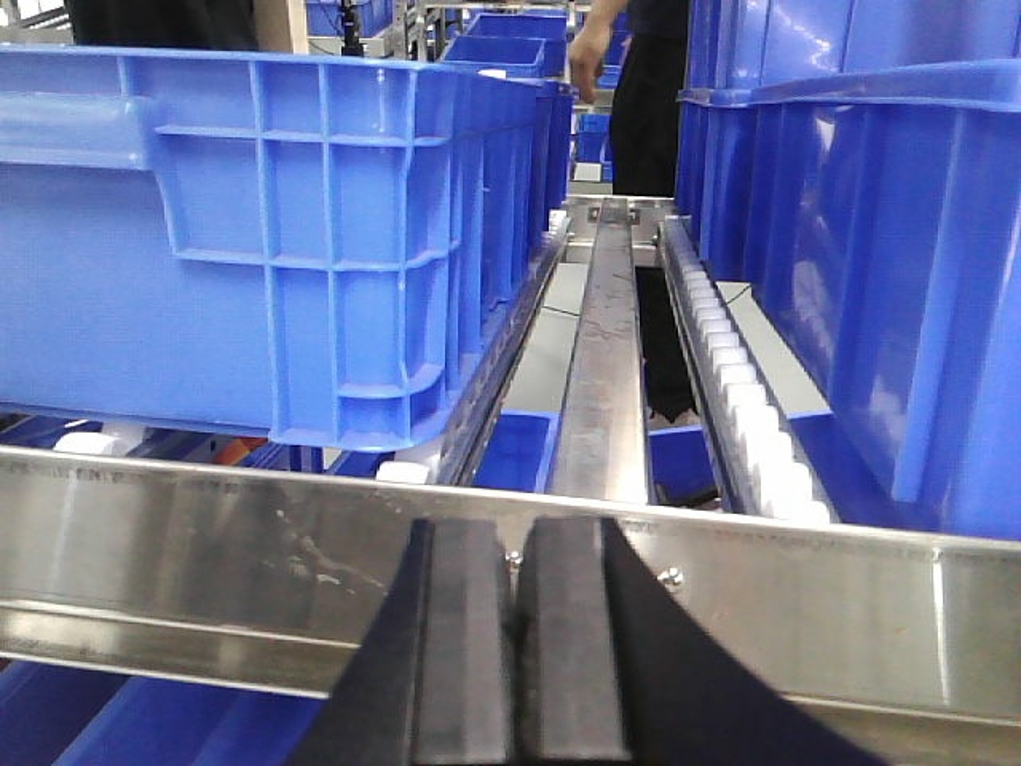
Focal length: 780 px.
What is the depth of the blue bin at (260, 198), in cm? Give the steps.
True span ≈ 16.4 cm
Edge pixels: (247, 434), (269, 57)
Span in pixels = sqrt((269 - 247)^2 + (434 - 57)^2) = 378 px
Distance from the camera = focal length * true span / span in pixels = 780 * 16.4 / 378 = 33.8 cm
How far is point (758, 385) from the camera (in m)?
0.44
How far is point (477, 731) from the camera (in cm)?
7.2
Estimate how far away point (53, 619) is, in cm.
29.6
